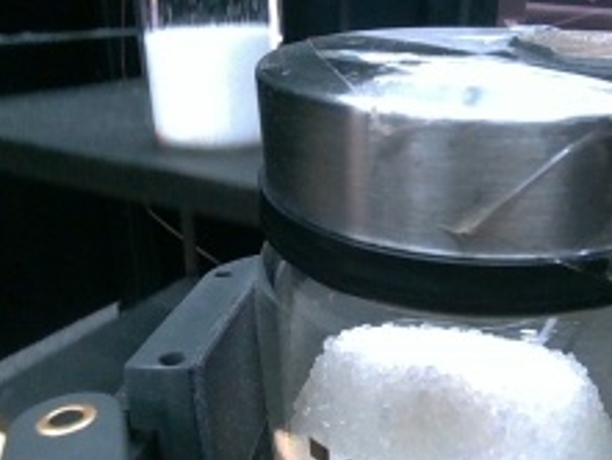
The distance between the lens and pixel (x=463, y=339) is 6.4 centimeters.
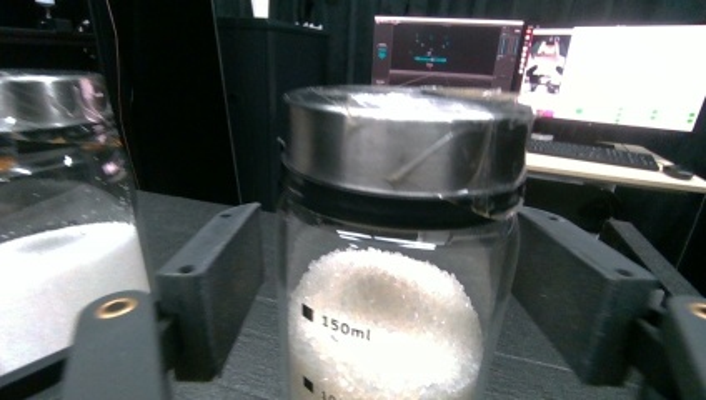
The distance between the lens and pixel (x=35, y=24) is 104.0 centimeters.
